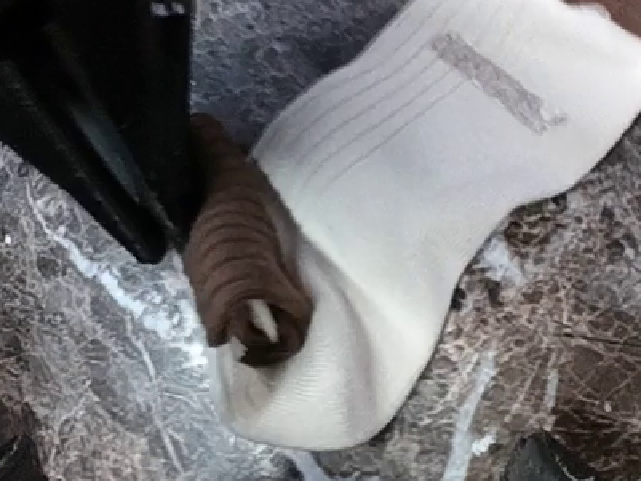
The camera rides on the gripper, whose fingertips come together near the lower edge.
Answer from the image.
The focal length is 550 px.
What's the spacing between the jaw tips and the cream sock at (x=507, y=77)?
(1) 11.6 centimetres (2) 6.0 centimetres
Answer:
1
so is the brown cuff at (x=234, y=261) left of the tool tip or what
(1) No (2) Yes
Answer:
2
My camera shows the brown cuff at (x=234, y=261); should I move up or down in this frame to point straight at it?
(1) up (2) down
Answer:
1
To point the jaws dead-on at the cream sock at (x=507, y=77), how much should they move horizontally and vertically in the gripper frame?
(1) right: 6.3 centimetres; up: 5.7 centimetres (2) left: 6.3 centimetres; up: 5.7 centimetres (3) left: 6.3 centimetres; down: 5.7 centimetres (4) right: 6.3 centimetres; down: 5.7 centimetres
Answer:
1
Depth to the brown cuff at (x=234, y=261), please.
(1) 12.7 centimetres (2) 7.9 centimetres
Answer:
1
